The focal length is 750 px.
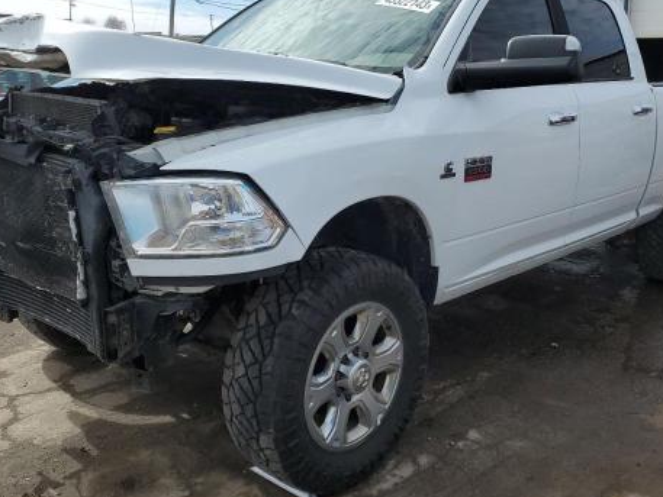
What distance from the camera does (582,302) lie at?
521cm

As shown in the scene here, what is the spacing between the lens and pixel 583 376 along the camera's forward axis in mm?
3941

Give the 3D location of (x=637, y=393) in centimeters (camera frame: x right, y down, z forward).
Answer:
(151, 71, 375)

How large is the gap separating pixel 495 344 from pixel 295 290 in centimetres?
216

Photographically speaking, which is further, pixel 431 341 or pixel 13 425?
pixel 431 341

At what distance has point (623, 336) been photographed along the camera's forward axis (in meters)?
4.54

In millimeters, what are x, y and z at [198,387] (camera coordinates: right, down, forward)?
(-656, 683, 3741)

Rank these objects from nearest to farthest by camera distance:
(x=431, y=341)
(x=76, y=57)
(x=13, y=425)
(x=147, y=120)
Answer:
(x=76, y=57) → (x=147, y=120) → (x=13, y=425) → (x=431, y=341)

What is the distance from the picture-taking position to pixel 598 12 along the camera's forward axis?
4.49 metres

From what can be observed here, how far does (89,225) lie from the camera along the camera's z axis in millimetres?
2378

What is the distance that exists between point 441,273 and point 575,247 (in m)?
1.32

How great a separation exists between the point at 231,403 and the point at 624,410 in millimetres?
1989

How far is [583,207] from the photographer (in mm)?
4080

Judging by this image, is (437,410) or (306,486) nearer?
(306,486)

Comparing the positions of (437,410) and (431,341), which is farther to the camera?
(431,341)

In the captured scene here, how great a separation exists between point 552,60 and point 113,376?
2.57m

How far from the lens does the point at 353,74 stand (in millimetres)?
2840

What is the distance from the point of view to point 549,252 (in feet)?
12.8

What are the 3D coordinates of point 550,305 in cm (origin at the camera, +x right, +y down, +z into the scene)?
(148, 38, 511)

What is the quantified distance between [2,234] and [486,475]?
6.80ft

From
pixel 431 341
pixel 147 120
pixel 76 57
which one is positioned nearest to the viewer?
pixel 76 57

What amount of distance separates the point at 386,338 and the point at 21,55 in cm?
165

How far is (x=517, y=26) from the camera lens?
3.72 m
